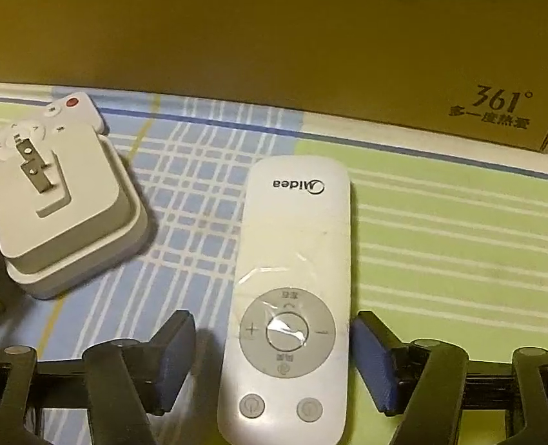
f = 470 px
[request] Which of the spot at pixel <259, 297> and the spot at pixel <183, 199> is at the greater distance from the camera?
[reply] The spot at pixel <183, 199>
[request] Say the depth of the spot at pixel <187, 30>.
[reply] 0.194 meters
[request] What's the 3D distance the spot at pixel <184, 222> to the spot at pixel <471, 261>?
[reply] 0.119 meters
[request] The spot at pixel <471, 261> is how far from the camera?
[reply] 0.181 meters
